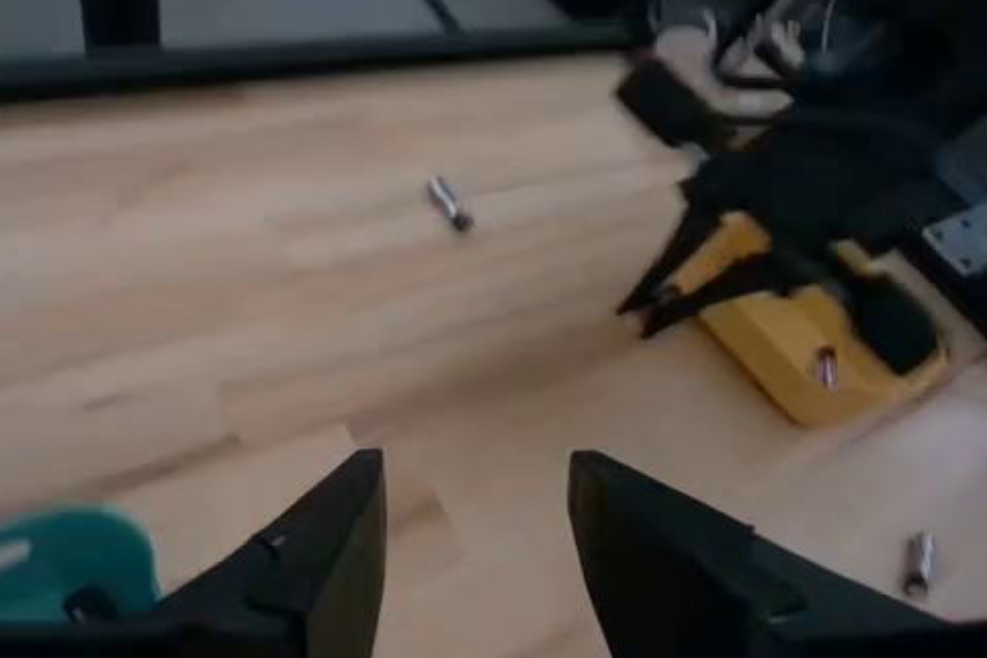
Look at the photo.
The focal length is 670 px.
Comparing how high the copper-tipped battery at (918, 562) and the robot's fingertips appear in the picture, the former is lower.
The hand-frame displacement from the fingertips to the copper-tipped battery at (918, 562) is 28.7 centimeters right, 18.9 centimeters down and 23.0 centimeters forward.
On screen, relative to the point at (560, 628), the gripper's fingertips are higher.
